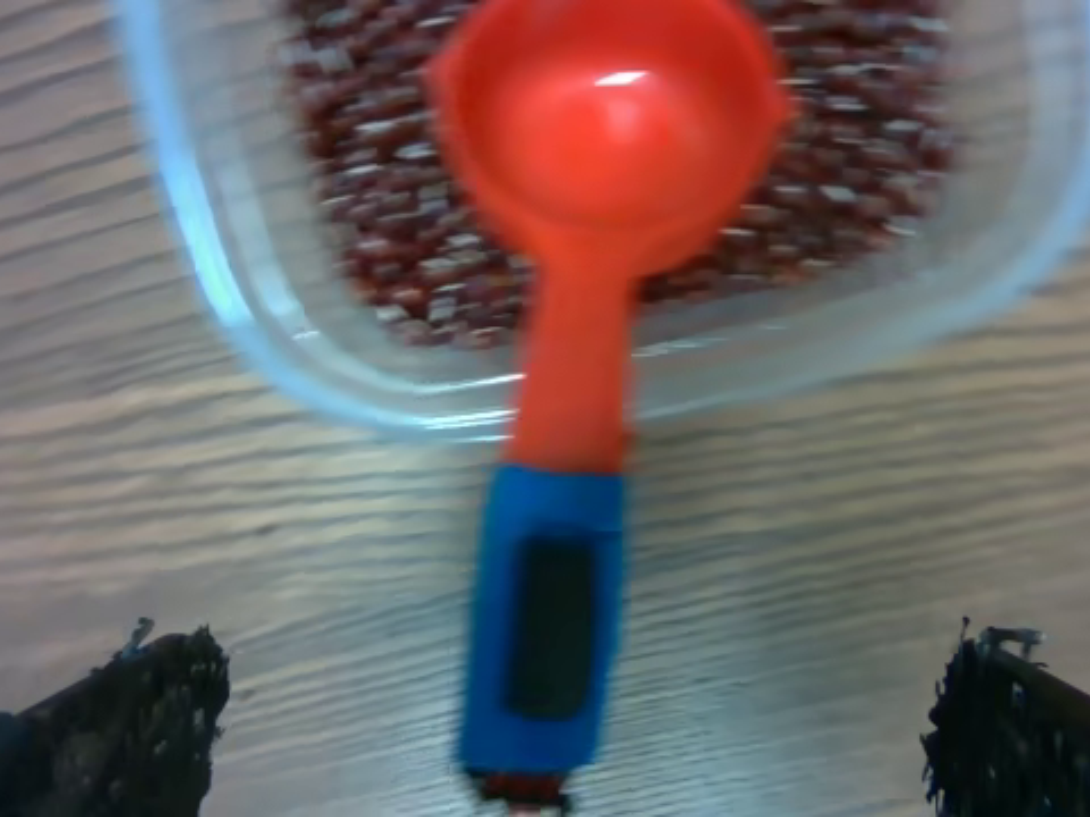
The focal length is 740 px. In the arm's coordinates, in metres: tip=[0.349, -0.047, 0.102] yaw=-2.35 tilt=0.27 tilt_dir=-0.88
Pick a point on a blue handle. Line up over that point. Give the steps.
Blue handle: at (552, 548)
Going straight down, the gripper lands at: (585, 615)
Error right in the picture ≈ -0.004 m
Error up in the picture ≈ 0.010 m
Picture right, in the arm's axes = (cos(yaw), sin(yaw)) = (cos(-2.35), sin(-2.35)) = (-0.703, -0.711)
Picture up, in the arm's axes = (-sin(yaw), cos(yaw)) = (0.711, -0.703)
Move = error right * picture right + error up * picture up = -0.004 * (-0.703, -0.711) + 0.010 * (0.711, -0.703) = (0.010, -0.004) m
New position = tip + move = (0.349, -0.047) + (0.010, -0.004) = (0.359, -0.051) m
Distance to move = sqrt(0.010^2 + (-0.004)^2) = 0.011 m
Lined up to begin with (within 0.02 m)? 0.011 < 0.02, so yes
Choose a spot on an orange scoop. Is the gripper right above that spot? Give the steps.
Orange scoop: at (611, 105)
Going straight down, the gripper lands at: (585, 615)
Error right in the picture ≈ 0.007 m
Error up in the picture ≈ 0.090 m
Picture right, in the arm's axes = (cos(yaw), sin(yaw)) = (cos(-2.35), sin(-2.35)) = (-0.703, -0.711)
Picture up, in the arm's axes = (-sin(yaw), cos(yaw)) = (0.711, -0.703)
Move = error right * picture right + error up * picture up = 0.007 * (-0.703, -0.711) + 0.090 * (0.711, -0.703) = (0.059, -0.068) m
New position = tip + move = (0.349, -0.047) + (0.059, -0.068) = (0.408, -0.115) m
Distance to move = sqrt(0.059^2 + (-0.068)^2) = 0.090 m
Lined up (within 0.02 m)? 0.090 >= 0.02, so no
